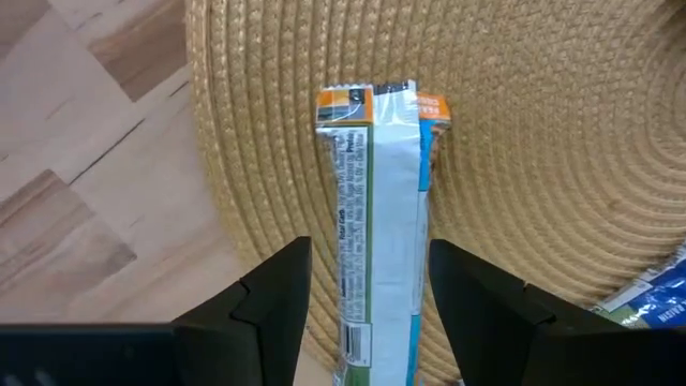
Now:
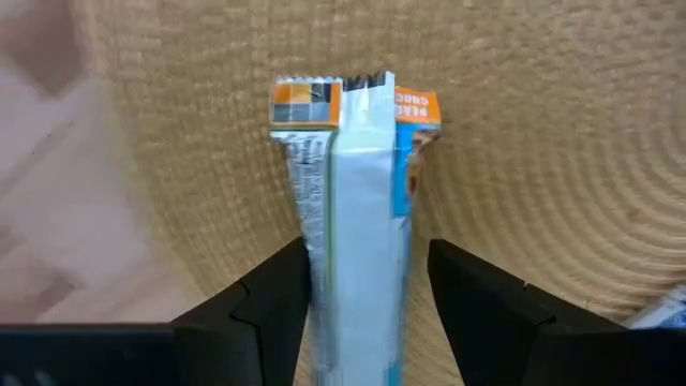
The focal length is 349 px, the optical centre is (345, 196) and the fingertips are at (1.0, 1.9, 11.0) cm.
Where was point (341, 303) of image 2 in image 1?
[374, 266]
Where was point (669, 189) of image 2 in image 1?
[642, 184]
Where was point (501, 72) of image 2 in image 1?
[507, 84]
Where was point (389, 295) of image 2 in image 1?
[415, 258]
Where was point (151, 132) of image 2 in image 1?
[228, 121]
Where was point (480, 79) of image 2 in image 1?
[491, 89]
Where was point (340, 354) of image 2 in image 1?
[371, 309]
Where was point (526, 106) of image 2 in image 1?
[527, 112]
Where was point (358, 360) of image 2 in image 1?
[386, 312]
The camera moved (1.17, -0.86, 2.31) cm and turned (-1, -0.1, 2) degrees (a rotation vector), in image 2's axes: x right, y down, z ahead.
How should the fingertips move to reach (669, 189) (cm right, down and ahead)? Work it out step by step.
Match in image 1: (642, 184)
Lens distortion: small
Without the rotation = (642, 184) rotated by (1, 0.1, -2) degrees = (643, 167)
Disparity in x = 643 - 669 = -26 px
Pixels from centre = 643 - 345 = 298 px
Depth = (focal length * move right - pixels from centre * move ahead) / disparity = (349 * 1.17 - 298 * 2.31) / (-26) = (408.33 - 688.38) / (-26) = -280.05 / (-26) = 10.8 cm
Right of the camera ≈ 10.2 cm
Down from the camera ≈ -0.2 cm
From the fingertips = (right, down, depth) - fingertips = (10.2, -0.2, 10.8) - (1.0, 1.9, 11.0) = (9.2, -2.1, -0.2) cm
Between the fingers? no
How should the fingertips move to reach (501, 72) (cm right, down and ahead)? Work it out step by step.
Match in image 1: (507, 84)
Lens distortion: small
Without the rotation = (507, 84) rotated by (1, 0.1, -2) degrees = (505, 72)
Disparity in x = 505 - 501 = 4 px, too small to triangulate
Depth ≈ 9.2 cm
Right of the camera = (x - centre x) * depth / focal length = (501 - 345) * 9.2 / 349 = 4.1 cm
Down from the camera = (y - centre y) * depth / focal length = (72 - 196) * 9.2 / 349 = -3.3 cm
From the fingertips = (right, down, depth) - fingertips = (4.1, -3.3, 9.2) - (1.0, 1.9, 11.0) = (3.1, -5.2, -1.8) cm
Between the fingers? no
